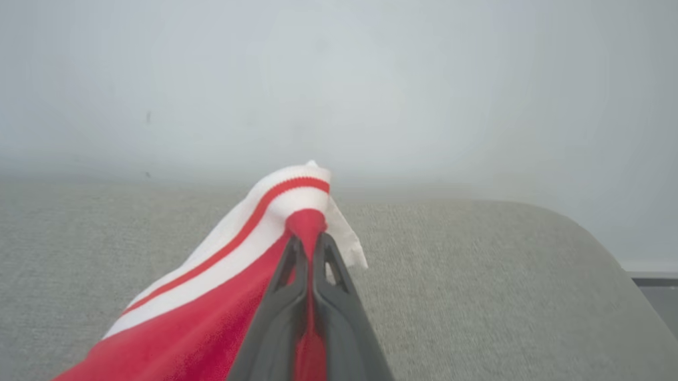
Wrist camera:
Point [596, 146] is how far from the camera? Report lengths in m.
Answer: Its depth is about 0.447 m.
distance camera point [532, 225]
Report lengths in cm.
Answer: About 28.0 cm.
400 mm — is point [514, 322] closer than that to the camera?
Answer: yes
